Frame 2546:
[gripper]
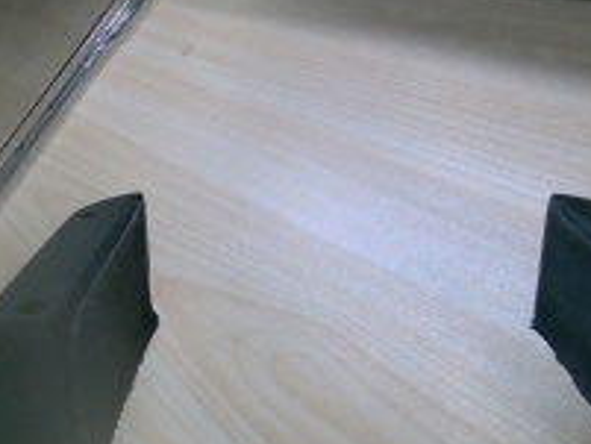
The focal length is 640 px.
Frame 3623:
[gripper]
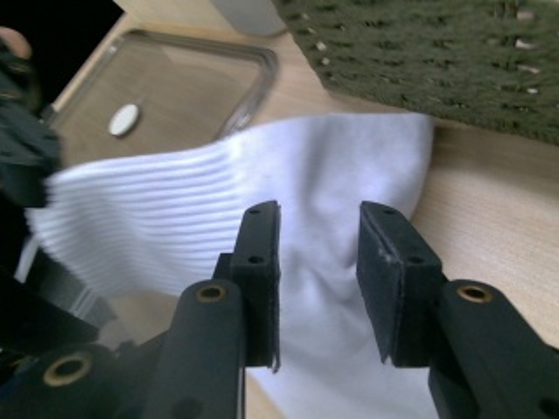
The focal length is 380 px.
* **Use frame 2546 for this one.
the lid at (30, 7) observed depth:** 33 cm
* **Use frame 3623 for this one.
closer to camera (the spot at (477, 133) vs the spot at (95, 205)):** the spot at (95, 205)
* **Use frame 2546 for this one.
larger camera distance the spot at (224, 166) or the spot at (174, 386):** the spot at (224, 166)
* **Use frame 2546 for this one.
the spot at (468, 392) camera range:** 14 cm
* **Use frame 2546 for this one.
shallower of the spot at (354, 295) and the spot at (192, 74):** the spot at (354, 295)
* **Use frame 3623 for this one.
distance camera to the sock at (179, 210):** 15 cm
